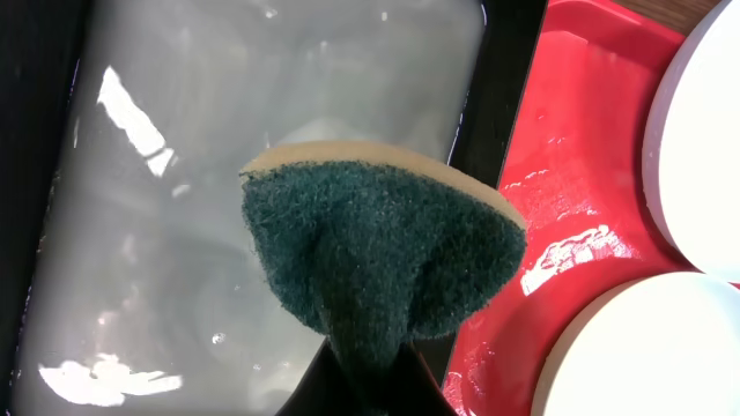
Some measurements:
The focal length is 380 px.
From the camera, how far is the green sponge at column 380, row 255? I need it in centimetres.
7.0

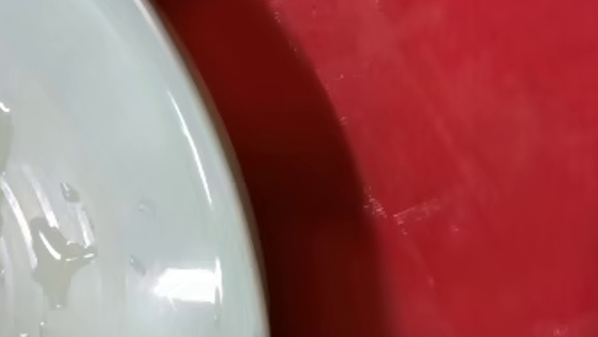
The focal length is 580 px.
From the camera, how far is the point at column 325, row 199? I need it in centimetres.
9.4

